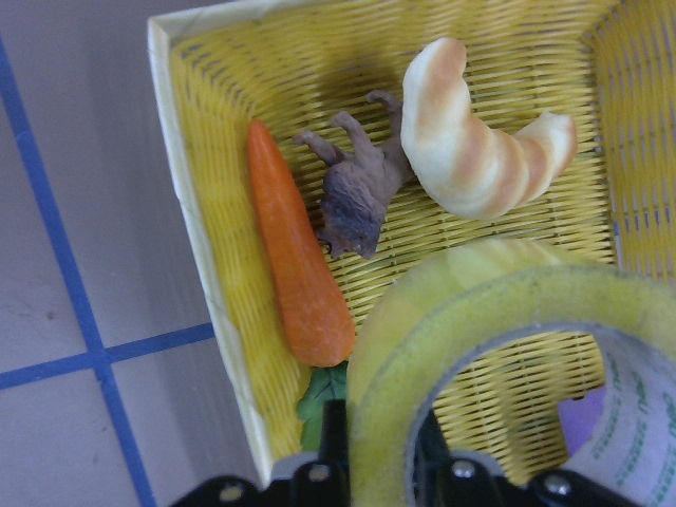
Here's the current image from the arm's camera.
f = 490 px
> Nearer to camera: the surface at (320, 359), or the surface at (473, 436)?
surface at (320, 359)
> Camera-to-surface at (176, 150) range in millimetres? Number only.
227
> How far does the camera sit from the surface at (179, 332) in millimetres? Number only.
303
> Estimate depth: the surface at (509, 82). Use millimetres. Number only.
297
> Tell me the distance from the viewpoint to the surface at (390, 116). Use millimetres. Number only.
282
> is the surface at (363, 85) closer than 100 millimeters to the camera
No
